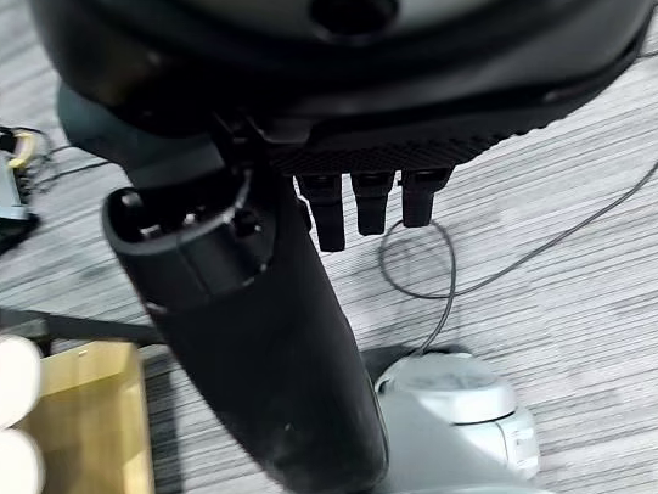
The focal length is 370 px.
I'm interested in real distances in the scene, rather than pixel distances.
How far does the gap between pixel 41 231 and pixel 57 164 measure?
6.58 inches

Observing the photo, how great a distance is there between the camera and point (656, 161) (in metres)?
0.551

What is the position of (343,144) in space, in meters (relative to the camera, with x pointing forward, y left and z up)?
(0.060, -0.002, 0.017)

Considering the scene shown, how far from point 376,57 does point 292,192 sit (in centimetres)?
3.2

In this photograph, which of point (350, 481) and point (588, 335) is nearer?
point (350, 481)

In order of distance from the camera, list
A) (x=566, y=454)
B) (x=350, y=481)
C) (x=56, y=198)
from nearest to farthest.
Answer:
(x=350, y=481)
(x=566, y=454)
(x=56, y=198)

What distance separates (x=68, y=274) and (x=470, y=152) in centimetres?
94.4

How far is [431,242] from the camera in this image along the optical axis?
60.6 centimetres

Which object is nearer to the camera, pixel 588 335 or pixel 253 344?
pixel 253 344

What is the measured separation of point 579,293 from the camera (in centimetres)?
52.6

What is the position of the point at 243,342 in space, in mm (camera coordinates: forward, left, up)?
(71, 17, -19)

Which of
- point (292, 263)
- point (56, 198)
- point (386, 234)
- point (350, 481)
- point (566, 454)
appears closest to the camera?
point (292, 263)

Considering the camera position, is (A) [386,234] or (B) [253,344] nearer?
(B) [253,344]

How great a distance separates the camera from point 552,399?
491 mm

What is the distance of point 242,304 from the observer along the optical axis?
0.067 m

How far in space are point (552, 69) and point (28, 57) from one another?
138.7 cm

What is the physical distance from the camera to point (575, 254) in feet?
1.783

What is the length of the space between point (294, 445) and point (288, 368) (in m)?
0.027

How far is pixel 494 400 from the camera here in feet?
1.649

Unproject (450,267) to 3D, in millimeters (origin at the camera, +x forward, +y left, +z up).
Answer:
(584, -193, -32)

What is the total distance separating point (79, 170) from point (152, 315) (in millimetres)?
996

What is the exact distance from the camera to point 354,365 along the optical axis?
3.69 inches

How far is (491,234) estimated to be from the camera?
58.5 cm
